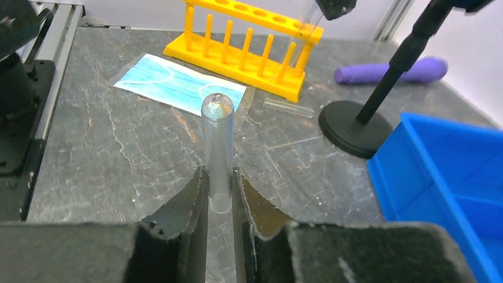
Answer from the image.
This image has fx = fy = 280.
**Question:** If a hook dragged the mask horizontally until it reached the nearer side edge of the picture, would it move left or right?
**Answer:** left

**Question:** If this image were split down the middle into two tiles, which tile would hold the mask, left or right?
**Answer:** left

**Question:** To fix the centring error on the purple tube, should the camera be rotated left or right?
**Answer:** right

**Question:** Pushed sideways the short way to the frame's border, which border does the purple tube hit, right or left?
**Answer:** right

